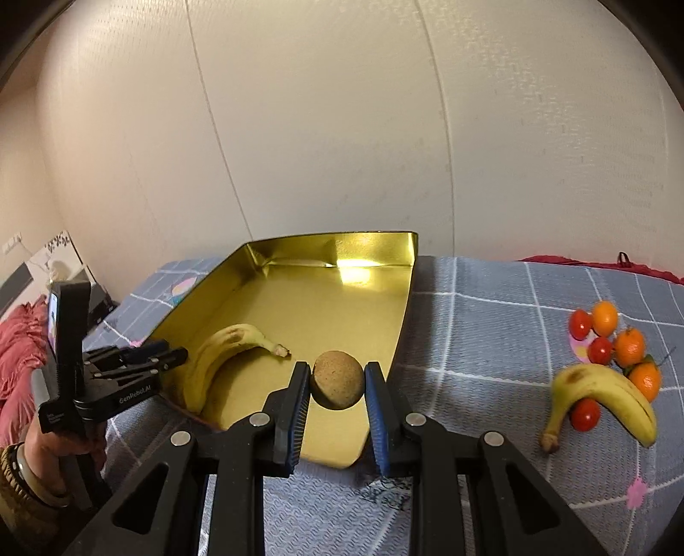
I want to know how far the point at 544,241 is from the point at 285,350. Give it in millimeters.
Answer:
388 millimeters or so.
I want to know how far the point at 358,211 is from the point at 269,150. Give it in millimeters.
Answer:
187 millimeters or so.
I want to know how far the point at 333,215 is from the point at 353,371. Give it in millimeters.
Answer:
356 millimeters or so.
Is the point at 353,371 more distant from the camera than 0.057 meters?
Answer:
Yep.
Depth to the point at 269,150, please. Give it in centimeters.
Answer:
Somewhere near 38.6 centimeters.
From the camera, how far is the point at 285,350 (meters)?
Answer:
0.265 meters, roughly.
